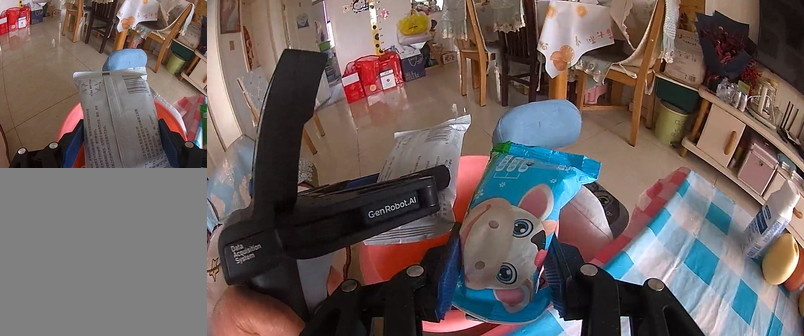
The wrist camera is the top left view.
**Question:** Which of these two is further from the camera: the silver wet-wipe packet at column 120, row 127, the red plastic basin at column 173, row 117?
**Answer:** The red plastic basin

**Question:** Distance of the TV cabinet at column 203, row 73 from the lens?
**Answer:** Roughly 1013 millimetres

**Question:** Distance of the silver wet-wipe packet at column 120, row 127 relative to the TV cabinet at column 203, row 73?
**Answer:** Roughly 1439 millimetres

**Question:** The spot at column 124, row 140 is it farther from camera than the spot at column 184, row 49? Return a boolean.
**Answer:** False

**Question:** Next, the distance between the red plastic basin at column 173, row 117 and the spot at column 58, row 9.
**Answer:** Roughly 3502 millimetres

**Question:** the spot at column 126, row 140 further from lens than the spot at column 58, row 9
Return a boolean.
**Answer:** False

